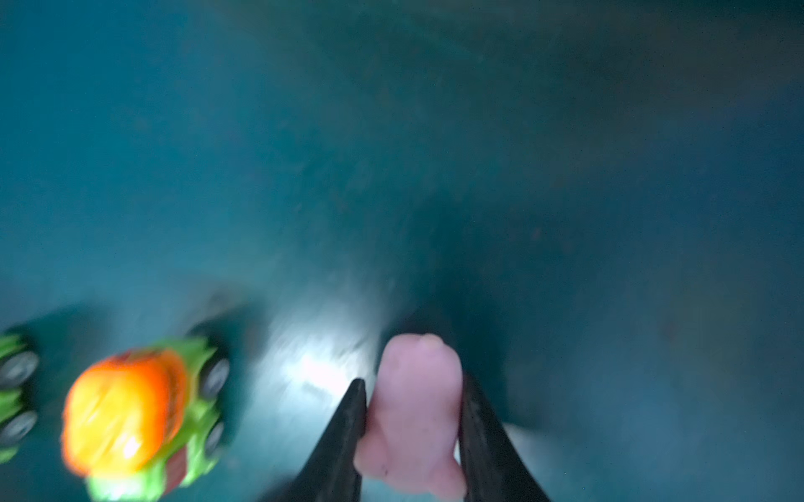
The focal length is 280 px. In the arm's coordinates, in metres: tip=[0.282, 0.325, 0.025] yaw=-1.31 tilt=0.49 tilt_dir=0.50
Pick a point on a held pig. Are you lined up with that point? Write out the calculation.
Held pig: at (413, 417)
Where the gripper would land: (401, 391)
Offset right in the picture ~ 0.005 m
Offset up in the picture ~ 0.003 m
Picture right, in the arm's axes = (cos(yaw), sin(yaw)) = (cos(-1.31), sin(-1.31)) = (0.258, -0.966)
Picture up, in the arm's axes = (-sin(yaw), cos(yaw)) = (0.966, 0.258)
Move = offset right * picture right + offset up * picture up = 0.005 * (0.258, -0.966) + 0.003 * (0.966, 0.258) = (0.004, -0.004) m
Target = tip + move = (0.282, 0.325) + (0.004, -0.004) = (0.286, 0.321) m
Distance to move = sqrt(0.004**2 + (-0.004)**2) = 0.006 m
Lined up (within 0.02 m)? 0.006 < 0.02, so yes
